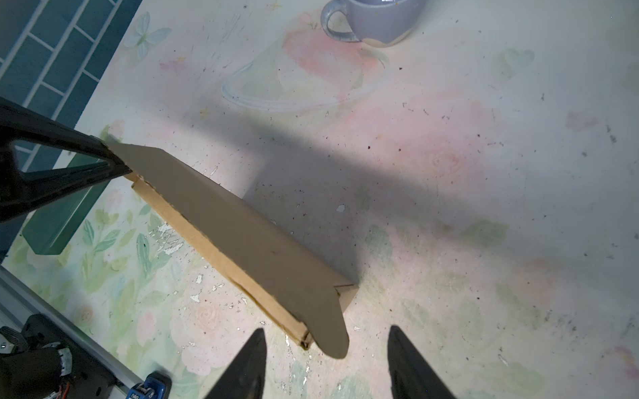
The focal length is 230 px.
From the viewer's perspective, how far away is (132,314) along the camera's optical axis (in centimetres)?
34.1

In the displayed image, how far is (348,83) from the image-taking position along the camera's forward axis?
35.0cm

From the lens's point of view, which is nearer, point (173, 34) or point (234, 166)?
point (234, 166)

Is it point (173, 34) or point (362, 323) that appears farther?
point (173, 34)

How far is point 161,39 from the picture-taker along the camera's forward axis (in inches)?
18.79

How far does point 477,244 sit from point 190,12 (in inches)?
24.95

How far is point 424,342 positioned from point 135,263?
1.399 ft

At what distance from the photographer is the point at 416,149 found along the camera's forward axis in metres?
0.301

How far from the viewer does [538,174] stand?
0.261m

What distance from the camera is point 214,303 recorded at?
0.315 meters

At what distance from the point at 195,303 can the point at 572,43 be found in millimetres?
591

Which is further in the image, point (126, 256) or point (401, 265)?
point (126, 256)

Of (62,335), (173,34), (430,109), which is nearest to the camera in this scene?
(430,109)

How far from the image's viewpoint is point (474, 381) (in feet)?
0.746

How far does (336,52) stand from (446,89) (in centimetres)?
17.5

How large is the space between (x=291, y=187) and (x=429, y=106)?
0.216 metres

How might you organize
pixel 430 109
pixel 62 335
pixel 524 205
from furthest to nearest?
pixel 62 335 → pixel 430 109 → pixel 524 205

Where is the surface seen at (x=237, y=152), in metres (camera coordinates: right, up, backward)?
(-0.130, 0.068, -0.367)

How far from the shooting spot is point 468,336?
238 mm

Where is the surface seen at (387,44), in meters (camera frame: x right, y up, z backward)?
(0.098, 0.207, -0.331)

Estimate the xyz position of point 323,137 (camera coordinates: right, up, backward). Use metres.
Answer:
(0.007, 0.084, -0.338)

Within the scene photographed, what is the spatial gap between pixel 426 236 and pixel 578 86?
0.250 meters

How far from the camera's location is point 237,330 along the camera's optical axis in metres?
0.298
